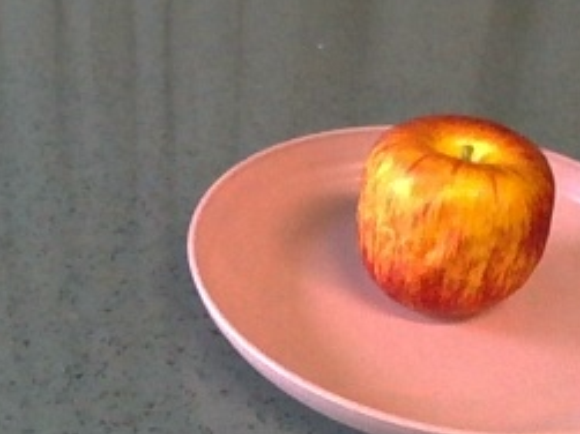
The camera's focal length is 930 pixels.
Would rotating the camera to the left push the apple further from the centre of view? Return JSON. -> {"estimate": "yes"}
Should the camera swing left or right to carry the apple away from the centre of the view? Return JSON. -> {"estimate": "left"}
